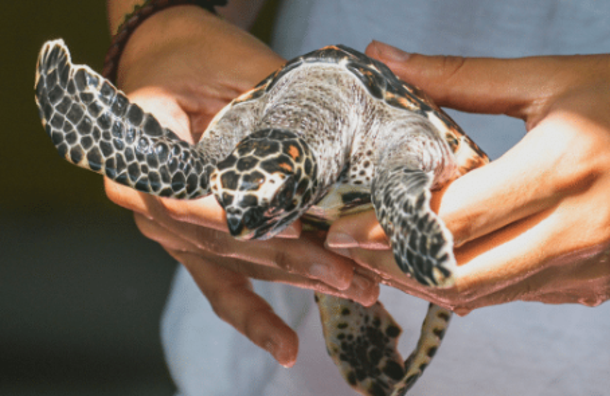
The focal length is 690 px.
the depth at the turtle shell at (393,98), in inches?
9.8 inches

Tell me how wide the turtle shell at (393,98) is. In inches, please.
3.3 inches

